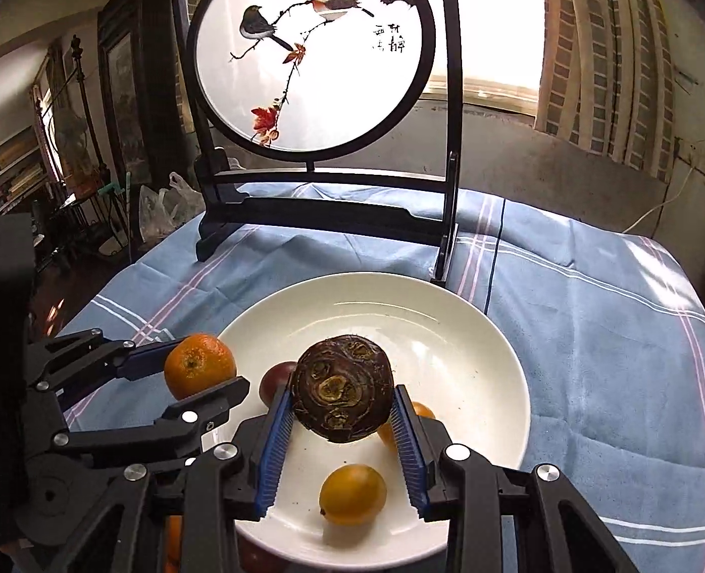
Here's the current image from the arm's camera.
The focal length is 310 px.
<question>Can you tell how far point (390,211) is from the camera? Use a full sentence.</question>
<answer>The camera is separated from point (390,211) by 35.9 cm.</answer>
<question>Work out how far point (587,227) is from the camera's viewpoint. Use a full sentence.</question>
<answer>The camera sees point (587,227) at a depth of 42.4 cm.</answer>
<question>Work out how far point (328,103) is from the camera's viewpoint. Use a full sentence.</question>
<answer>Point (328,103) is at a depth of 30.2 cm.</answer>
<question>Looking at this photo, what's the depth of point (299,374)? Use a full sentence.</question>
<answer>From the viewpoint of this photo, point (299,374) is 11.3 cm away.</answer>
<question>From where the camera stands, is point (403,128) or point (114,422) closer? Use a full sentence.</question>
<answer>Out of point (403,128) and point (114,422), closest to the camera is point (114,422).</answer>
